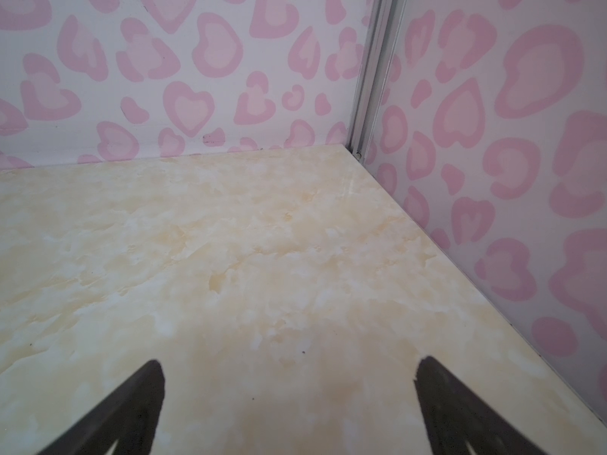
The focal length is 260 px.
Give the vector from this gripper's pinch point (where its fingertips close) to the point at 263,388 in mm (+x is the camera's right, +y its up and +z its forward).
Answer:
(-20, -52, 78)

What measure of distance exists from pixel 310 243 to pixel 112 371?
0.636 feet

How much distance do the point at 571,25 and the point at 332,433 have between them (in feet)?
1.144

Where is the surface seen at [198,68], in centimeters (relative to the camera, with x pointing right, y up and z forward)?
(-15.2, 21.4, 35.9)

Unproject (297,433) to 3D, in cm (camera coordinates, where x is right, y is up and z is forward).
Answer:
(-0.4, -11.9, 15.6)

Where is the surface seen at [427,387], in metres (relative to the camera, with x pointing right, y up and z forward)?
(0.042, -0.051, 0.089)

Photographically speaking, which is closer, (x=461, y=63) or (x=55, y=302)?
(x=55, y=302)

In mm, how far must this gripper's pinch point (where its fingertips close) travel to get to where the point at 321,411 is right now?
97

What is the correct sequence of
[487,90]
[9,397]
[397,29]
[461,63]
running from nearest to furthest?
1. [9,397]
2. [487,90]
3. [461,63]
4. [397,29]

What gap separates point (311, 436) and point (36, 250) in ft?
0.961

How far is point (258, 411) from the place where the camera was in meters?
0.162

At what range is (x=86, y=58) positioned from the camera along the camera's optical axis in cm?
31.2

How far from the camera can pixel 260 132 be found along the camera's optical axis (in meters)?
0.441

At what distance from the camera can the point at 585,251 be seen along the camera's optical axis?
233 mm

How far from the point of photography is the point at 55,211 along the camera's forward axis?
0.273 metres

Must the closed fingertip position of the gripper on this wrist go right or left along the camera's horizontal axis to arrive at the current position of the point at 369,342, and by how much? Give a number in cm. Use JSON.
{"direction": "right", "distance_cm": 5.8}

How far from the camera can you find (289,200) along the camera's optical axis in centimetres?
33.0

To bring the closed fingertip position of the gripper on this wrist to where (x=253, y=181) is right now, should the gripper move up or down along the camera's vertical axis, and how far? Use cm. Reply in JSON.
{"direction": "up", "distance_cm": 11.1}

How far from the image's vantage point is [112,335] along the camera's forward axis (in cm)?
18.4

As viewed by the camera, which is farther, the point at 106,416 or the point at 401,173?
the point at 401,173

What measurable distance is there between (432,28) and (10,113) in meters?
0.566

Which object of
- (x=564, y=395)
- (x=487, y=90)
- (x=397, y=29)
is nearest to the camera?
(x=564, y=395)

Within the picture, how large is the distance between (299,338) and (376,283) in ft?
0.301

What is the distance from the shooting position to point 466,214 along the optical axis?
1.084 feet

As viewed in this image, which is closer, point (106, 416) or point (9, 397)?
point (106, 416)

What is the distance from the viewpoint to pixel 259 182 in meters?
0.352

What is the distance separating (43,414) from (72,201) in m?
0.227
